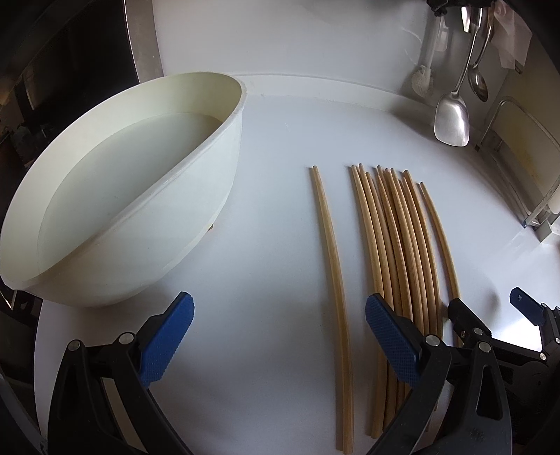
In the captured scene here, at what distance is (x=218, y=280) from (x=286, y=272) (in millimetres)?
47

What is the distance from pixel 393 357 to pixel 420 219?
15.0 cm

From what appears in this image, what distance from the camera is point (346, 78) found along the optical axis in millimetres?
290

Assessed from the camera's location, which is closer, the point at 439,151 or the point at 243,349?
the point at 243,349

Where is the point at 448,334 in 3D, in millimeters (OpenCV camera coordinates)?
(131, 78, 115)

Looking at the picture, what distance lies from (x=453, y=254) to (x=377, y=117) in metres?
0.259

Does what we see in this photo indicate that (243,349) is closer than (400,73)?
Yes

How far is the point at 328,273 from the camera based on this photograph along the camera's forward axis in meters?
0.146

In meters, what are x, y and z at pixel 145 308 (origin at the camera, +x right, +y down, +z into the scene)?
(-0.095, 0.052, 0.124)

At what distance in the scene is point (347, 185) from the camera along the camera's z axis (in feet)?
0.640

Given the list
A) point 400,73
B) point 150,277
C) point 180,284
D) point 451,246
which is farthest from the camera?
point 400,73

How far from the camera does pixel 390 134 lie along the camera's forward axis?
264 millimetres

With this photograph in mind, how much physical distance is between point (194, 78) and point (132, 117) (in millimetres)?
115

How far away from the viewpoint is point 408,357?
0.060 meters

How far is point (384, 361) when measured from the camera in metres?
0.108

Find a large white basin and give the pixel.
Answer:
(133, 195)

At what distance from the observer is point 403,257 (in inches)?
5.74

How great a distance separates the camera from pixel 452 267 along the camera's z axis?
0.476 feet
